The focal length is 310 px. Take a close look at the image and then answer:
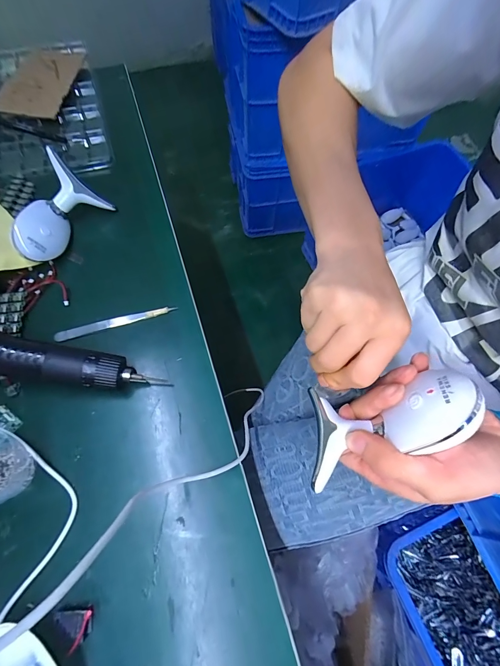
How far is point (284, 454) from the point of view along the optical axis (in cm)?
36.2

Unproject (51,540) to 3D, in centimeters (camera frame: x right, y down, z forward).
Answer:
(-15.9, 16.6, 25.1)

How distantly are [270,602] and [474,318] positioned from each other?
313mm

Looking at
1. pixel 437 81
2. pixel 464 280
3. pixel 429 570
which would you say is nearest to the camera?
pixel 437 81

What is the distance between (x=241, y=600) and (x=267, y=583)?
0.076 ft

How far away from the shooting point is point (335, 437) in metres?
0.235

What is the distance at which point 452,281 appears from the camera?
1.085 ft

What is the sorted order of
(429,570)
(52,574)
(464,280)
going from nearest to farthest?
(52,574), (464,280), (429,570)

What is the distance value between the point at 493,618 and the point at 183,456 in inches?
34.29

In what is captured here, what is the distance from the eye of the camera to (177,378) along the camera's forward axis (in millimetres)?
320

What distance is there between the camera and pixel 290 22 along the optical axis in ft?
2.135

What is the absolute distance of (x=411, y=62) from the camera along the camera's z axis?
0.262 m

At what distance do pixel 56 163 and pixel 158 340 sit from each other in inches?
8.96

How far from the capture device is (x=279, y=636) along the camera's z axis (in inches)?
9.30

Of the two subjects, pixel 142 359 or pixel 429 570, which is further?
pixel 429 570

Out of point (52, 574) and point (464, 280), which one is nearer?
point (52, 574)

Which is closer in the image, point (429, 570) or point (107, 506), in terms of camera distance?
point (107, 506)

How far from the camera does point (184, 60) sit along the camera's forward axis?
183.2cm

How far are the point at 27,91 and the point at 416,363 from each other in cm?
64.0

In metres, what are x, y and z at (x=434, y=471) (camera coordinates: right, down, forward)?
(0.117, 0.088, 0.199)

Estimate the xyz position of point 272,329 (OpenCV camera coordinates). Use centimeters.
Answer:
(9.0, -1.6, 125.0)

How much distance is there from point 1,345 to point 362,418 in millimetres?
309

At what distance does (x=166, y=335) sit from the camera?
0.337m
